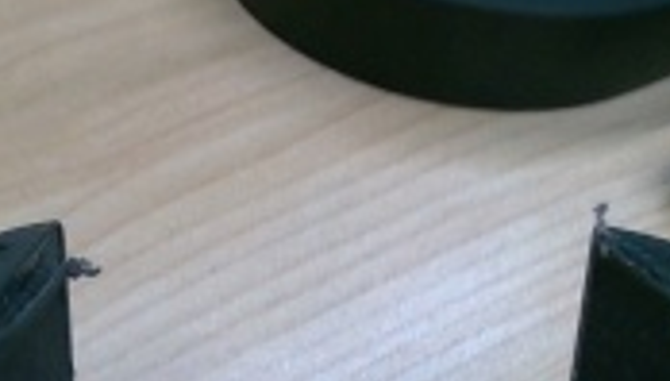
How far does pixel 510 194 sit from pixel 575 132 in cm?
3.1

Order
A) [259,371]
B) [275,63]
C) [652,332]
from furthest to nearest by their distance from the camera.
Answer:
[275,63] > [259,371] > [652,332]

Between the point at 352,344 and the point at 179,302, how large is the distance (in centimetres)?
3.6

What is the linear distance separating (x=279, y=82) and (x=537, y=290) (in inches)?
3.29

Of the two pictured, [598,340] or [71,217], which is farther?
[71,217]

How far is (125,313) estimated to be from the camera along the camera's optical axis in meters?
0.16

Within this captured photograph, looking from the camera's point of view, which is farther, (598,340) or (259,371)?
(259,371)

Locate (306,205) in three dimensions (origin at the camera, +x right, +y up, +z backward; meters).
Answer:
(-0.007, -0.004, -0.190)

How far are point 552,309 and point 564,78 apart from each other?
6.7 centimetres

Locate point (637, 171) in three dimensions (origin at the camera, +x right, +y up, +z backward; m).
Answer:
(0.073, 0.004, -0.214)

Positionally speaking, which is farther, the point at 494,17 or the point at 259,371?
the point at 494,17

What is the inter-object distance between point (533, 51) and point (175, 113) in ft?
0.29

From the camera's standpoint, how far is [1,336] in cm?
7.3

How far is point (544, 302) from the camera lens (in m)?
0.18

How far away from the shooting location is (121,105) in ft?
0.67

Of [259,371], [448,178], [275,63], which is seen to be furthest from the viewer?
[275,63]

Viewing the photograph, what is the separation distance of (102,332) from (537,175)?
11.0 cm

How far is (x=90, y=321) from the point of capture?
0.16 metres

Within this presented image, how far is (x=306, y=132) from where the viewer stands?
207mm

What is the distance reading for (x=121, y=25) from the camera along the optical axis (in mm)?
226

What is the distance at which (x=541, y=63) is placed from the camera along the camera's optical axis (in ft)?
0.70

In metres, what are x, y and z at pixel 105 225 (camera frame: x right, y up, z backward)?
(-0.050, -0.008, -0.178)

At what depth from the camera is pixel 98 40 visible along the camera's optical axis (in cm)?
22.0
